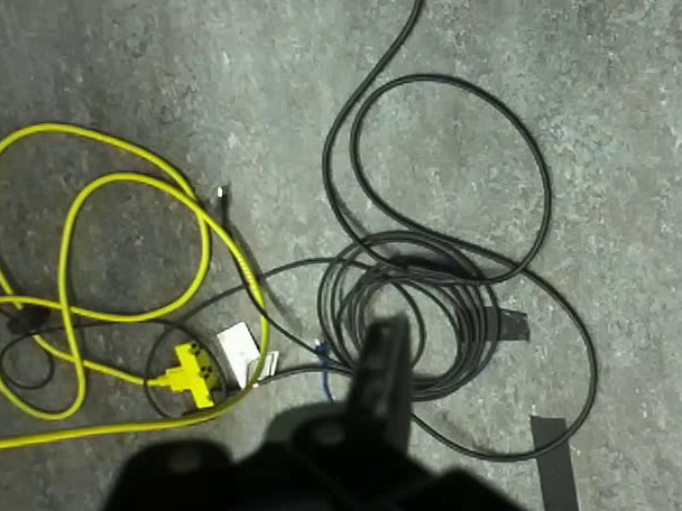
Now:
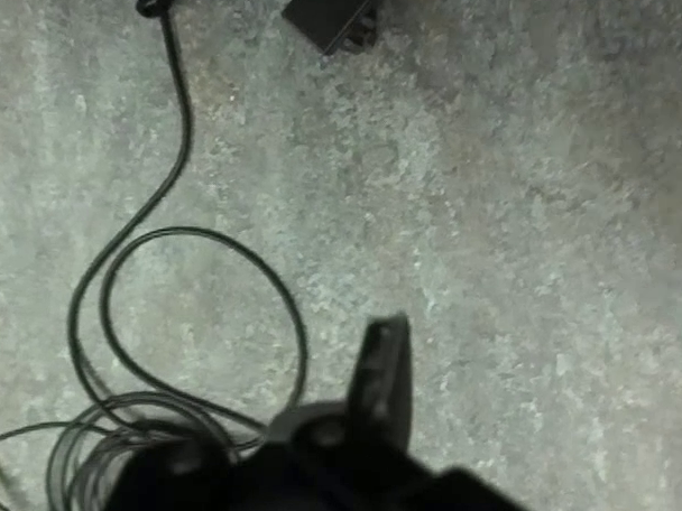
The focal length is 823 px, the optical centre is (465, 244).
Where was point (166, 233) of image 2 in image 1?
[408, 81]
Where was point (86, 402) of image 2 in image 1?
[346, 240]
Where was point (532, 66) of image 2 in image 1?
out of view
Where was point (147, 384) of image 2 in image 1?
[400, 224]
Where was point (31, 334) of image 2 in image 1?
[290, 180]
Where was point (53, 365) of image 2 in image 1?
[312, 208]
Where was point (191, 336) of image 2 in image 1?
[438, 179]
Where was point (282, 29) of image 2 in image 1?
out of view
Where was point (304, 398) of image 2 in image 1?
[549, 235]
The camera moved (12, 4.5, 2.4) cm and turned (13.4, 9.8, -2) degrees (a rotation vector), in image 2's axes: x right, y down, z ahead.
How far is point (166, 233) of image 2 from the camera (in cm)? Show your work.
Match in image 1: (408, 81)
Lens distortion: small
Corrected for the turn = (408, 81) rotated by (-13.4, -9.8, 2) degrees = (268, 270)
Shift in x = 268 - 166 = 102 px
Pixels from centre = 268 - 465 = -197 px
Depth = (focal length * move right - pixels from centre * move ahead) / shift = (823 * 12 - (-197) * 2.4) / 102 = (9876 - (-472.8)) / 102 = 10348.8 / 102 = 101.5 cm
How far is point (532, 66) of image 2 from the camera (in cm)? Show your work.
Match in image 1: out of view, so can't triangulate
Depth by eye: about 92.8 cm
